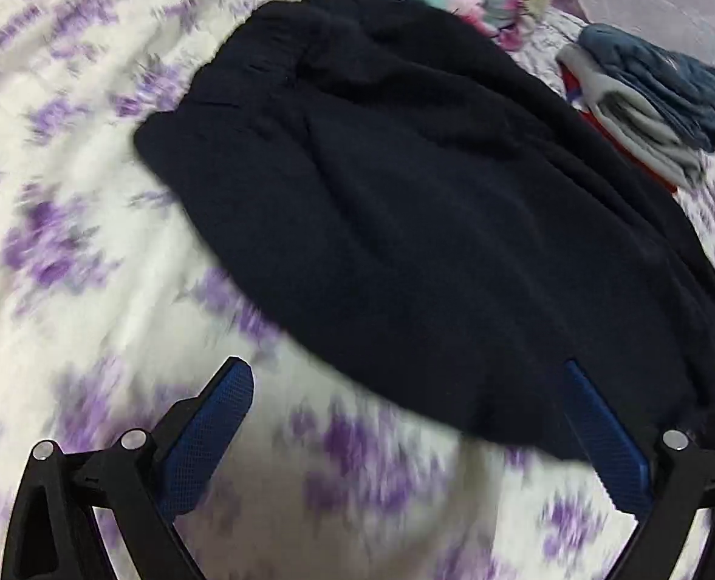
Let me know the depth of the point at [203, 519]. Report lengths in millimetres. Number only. 107
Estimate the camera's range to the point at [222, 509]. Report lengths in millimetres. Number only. 111
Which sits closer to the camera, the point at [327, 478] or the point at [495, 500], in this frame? point at [327, 478]
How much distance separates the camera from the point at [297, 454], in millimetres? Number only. 130
